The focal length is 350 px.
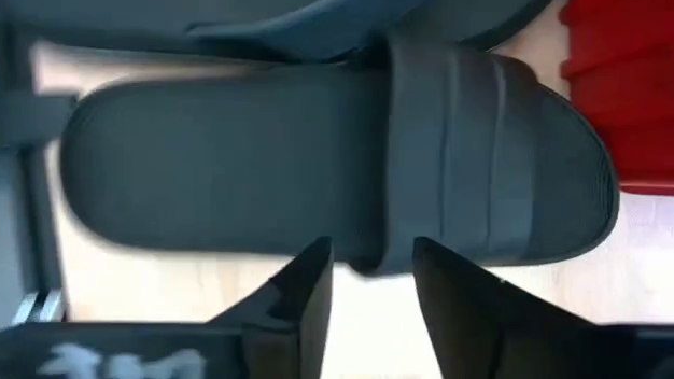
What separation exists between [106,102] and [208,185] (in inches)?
2.39

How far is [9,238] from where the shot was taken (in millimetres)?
179

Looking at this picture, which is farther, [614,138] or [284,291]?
[614,138]

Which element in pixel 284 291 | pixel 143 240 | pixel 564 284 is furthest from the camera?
pixel 564 284

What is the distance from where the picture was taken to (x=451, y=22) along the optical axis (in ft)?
0.63

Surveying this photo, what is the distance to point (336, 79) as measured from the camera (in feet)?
0.57

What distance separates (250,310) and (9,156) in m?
0.20

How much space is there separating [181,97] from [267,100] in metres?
0.04

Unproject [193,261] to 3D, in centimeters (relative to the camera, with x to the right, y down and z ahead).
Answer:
(-8.0, 4.0, 19.3)

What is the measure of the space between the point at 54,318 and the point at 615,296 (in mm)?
336

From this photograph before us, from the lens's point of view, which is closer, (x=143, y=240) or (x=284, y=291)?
(x=284, y=291)

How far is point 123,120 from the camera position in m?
0.16

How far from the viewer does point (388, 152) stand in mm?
155

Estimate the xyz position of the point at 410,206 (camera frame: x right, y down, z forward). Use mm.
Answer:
(33, 7, 156)

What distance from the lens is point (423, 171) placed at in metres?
0.16

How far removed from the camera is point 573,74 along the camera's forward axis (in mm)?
200

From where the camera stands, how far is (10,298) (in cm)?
17.8

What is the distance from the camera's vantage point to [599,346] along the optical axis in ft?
0.13

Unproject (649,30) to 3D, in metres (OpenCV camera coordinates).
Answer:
(0.136, -0.069, 0.149)

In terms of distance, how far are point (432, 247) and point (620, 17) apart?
0.535 ft

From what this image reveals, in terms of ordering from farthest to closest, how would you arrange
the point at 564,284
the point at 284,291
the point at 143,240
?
1. the point at 564,284
2. the point at 143,240
3. the point at 284,291

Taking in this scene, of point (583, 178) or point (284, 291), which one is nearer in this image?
point (284, 291)

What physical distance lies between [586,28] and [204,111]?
209mm
